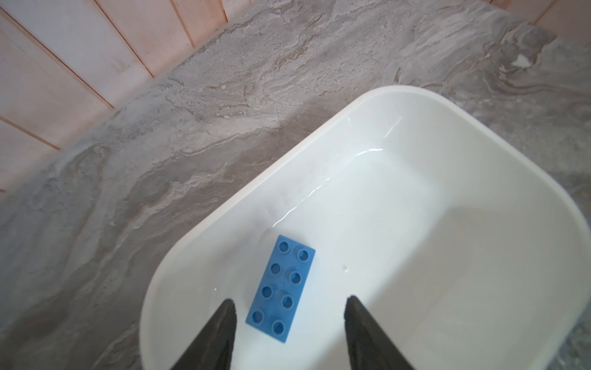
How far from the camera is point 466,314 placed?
0.142m

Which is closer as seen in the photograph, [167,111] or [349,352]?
[349,352]

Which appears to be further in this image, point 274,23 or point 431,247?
point 274,23

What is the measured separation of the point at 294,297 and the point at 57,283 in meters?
0.213

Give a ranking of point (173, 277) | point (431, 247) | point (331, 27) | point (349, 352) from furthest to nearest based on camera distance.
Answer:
point (331, 27) > point (431, 247) > point (173, 277) > point (349, 352)

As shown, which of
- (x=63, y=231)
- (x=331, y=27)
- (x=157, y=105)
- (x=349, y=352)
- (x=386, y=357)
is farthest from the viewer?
(x=331, y=27)

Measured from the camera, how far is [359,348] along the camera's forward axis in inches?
2.94

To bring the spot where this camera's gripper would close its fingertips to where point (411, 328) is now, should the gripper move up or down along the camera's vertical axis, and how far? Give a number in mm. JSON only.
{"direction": "down", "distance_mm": 46}

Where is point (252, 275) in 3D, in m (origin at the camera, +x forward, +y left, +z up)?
(0.174, 0.031, -0.066)

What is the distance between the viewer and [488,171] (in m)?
0.149

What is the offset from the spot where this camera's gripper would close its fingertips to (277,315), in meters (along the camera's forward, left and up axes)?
(0.053, 0.007, -0.032)

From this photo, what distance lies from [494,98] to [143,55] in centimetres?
42.0

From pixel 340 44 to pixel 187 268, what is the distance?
28.7 centimetres

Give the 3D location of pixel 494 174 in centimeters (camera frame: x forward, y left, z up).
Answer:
(14.7, -14.7, 1.1)

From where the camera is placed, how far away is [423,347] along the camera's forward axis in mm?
145

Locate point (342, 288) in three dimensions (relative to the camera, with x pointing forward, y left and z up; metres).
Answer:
(0.169, -0.044, -0.075)

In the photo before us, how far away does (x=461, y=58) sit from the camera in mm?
248

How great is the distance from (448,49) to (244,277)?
13.26 inches

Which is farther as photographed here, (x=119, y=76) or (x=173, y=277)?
(x=119, y=76)

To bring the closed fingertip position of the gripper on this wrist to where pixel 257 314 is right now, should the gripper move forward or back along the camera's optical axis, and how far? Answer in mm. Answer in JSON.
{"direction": "forward", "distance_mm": 54}

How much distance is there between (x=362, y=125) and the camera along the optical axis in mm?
173

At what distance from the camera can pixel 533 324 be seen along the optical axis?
109mm

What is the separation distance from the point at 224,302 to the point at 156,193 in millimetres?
164

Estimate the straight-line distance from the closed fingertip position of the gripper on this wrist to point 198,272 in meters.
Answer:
0.080

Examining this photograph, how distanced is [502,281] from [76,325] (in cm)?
32.7

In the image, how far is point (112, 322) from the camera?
0.171m

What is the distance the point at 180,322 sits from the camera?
130 millimetres
